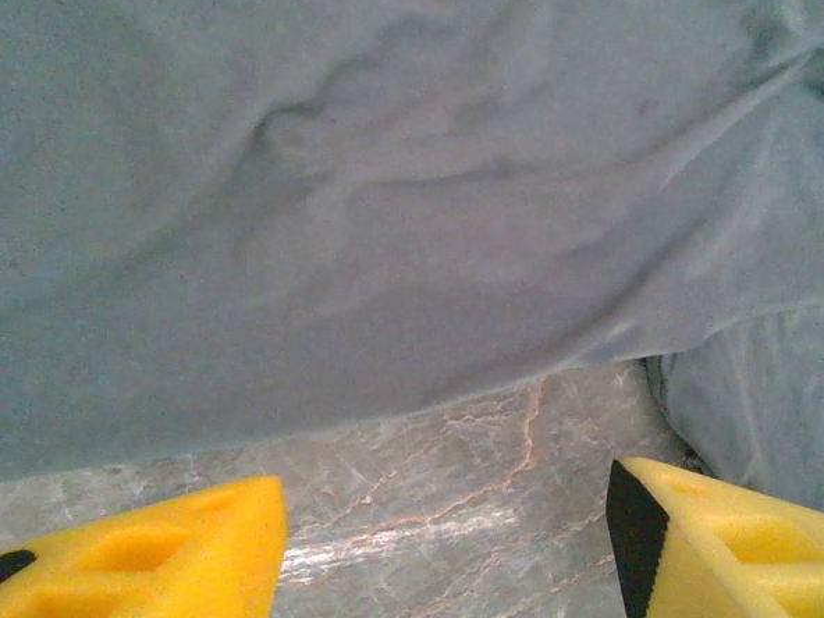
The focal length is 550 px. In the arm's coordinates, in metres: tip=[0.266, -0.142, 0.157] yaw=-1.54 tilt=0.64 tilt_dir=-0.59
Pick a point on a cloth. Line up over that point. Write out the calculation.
Cloth: pixel (323, 187)
Spot straight below the gripper: (310, 386)
Offset right in the image ≈ 0.005 m
Offset up in the image ≈ 0.085 m
Image right, in the arm's axes = (cos(yaw), sin(yaw)) = (cos(-1.54), sin(-1.54)) = (0.031, -1.000)
Image up, in the arm's axes = (-sin(yaw), cos(yaw)) = (1.000, 0.031)
Move = offset right × image right + offset up × image up = 0.005 × (0.031, -1.000) + 0.085 × (1.000, 0.031) = (0.085, -0.002) m
Goal = tip + move = (0.266, -0.142) + (0.085, -0.002) = (0.351, -0.144) m
Length of the move = √(0.085² + (-0.002)²) = 0.085 m
Lined up before moving (within 0.02 m)? 0.085 ≥ 0.02, so no
